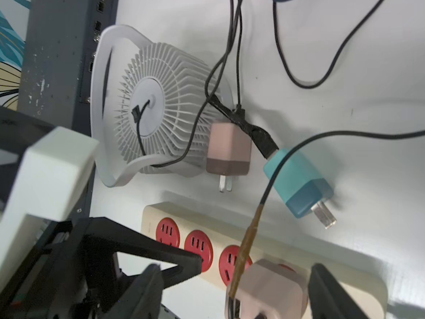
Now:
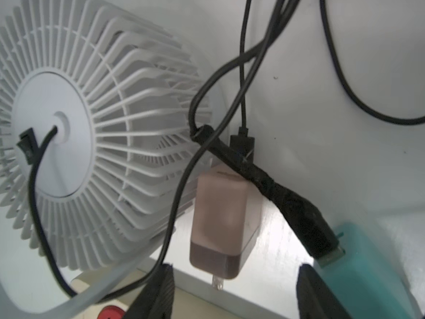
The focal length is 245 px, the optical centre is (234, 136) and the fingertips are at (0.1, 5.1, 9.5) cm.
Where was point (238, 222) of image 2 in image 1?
[230, 143]
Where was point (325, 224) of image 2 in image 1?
[271, 139]
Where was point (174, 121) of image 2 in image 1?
[198, 96]
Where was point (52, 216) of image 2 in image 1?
[140, 145]
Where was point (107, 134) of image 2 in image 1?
[169, 104]
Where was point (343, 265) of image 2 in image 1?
[276, 154]
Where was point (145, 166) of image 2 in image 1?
[184, 118]
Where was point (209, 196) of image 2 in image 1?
[215, 132]
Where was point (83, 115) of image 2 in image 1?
[161, 96]
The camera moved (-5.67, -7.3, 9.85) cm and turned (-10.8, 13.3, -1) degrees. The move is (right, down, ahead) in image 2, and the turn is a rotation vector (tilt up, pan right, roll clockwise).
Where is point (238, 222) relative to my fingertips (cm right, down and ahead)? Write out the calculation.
Match in image 1: (230, 143)
Lens distortion: small
With the camera's turn undone = (230, 143) rotated by (10.8, -13.3, 1) degrees = (172, 95)
Shift in y = 95 - 222 = -127 px
Pixels from centre = 95 - 136 = -41 px
Depth = (focal length * move down - pixels from centre * move ahead) / shift = (245 * (-7.3) - (-41) * 9.85) / (-127) = (-1788.5 - (-403.85)) / (-127) = -1384.65 / (-127) = 10.9 cm
Right of the camera ≈ 0.2 cm
Down from the camera ≈ 3.5 cm
Offset = (right, down, depth) - fingertips = (0.2, 3.5, 10.9) - (0.1, 5.1, 9.5) = (0.1, -1.6, 1.4) cm
Between the fingers? no
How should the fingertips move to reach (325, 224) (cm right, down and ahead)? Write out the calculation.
Match in image 1: (271, 139)
Lens distortion: small
With the camera's turn undone = (271, 139) rotated by (10.8, -13.3, 1) degrees = (214, 92)
Shift in y = 92 - 224 = -132 px
Pixels from centre = 92 - 136 = -44 px
Depth = (focal length * move down - pixels from centre * move ahead) / shift = (245 * (-7.3) - (-44) * 9.85) / (-132) = (-1788.5 - (-433.4)) / (-132) = -1355.1 / (-132) = 10.3 cm
Right of the camera ≈ 3.8 cm
Down from the camera ≈ 3.4 cm
Offset = (right, down, depth) - fingertips = (3.8, 3.4, 10.3) - (0.1, 5.1, 9.5) = (3.7, -1.7, 0.8) cm
Between the fingers? maybe
